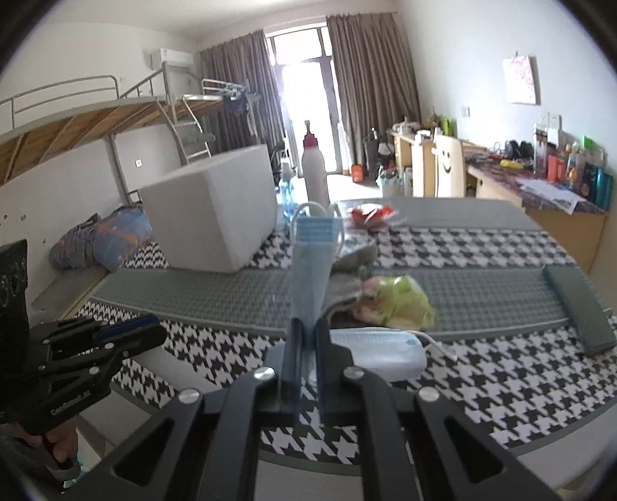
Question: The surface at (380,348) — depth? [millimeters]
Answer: about 163 millimeters

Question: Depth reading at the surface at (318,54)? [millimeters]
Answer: about 2964 millimeters

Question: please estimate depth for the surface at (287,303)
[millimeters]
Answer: about 282 millimeters

